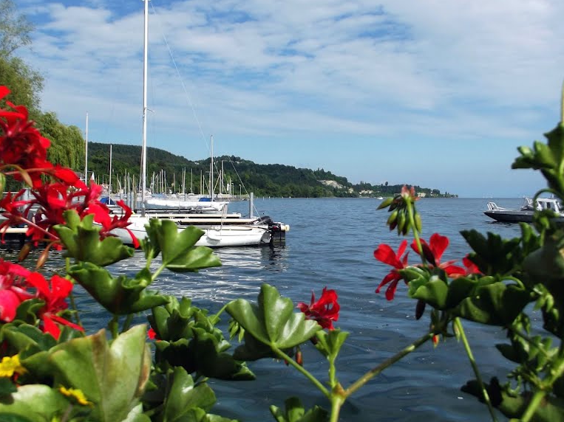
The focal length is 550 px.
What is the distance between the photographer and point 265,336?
1.08 m

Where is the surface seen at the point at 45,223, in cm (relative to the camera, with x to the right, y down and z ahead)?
(-50, 3, 117)

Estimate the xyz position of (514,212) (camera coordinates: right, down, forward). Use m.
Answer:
(13.58, 0.07, 31.80)

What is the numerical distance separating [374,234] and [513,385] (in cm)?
2136

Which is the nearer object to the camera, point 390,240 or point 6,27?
point 390,240

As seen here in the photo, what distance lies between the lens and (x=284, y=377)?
380cm

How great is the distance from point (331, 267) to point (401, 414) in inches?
355

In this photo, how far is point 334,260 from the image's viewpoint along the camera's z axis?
530 inches

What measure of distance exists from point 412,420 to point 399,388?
53 centimetres

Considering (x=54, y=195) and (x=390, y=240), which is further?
(x=390, y=240)

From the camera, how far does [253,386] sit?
12.0ft

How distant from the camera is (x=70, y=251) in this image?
1.06 metres

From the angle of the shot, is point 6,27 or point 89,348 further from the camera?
point 6,27

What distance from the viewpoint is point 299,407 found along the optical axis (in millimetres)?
1193

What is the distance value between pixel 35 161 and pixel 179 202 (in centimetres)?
3322

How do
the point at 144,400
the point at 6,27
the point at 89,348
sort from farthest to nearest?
1. the point at 6,27
2. the point at 144,400
3. the point at 89,348

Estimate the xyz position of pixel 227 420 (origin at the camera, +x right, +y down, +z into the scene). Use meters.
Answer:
(-0.13, 0.48, 1.26)

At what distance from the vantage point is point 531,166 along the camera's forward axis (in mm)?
751

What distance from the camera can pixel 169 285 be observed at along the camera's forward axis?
376 inches

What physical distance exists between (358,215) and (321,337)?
48835 mm

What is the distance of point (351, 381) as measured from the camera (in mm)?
3818

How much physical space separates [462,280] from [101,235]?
2.50 feet

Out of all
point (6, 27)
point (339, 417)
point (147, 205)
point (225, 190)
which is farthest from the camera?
point (225, 190)
